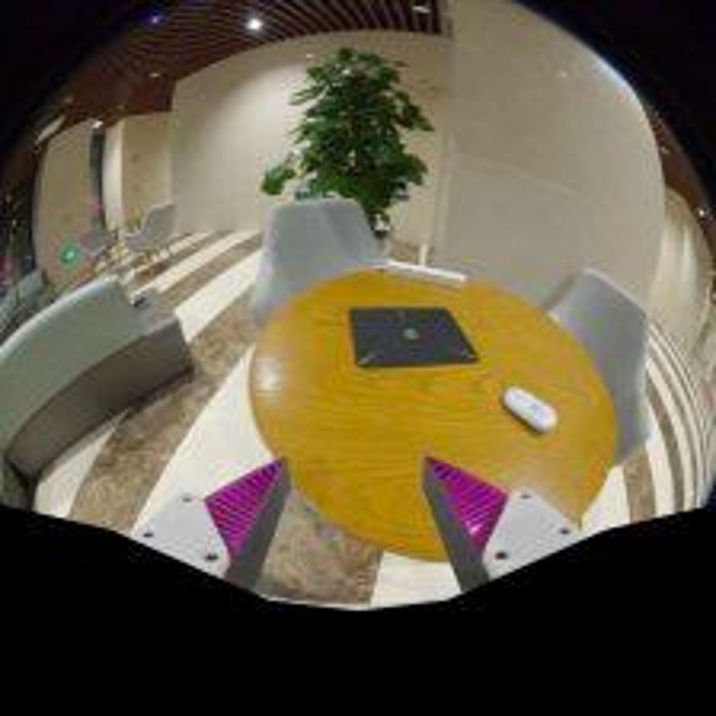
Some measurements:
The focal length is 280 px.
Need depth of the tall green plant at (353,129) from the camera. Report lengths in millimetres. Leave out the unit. 1388
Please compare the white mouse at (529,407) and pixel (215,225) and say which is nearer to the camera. white mouse at (529,407)
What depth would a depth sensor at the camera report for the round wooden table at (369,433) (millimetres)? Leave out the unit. 384
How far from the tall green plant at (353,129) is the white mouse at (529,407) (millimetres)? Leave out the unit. 1904
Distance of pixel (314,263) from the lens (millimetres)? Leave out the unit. 1286
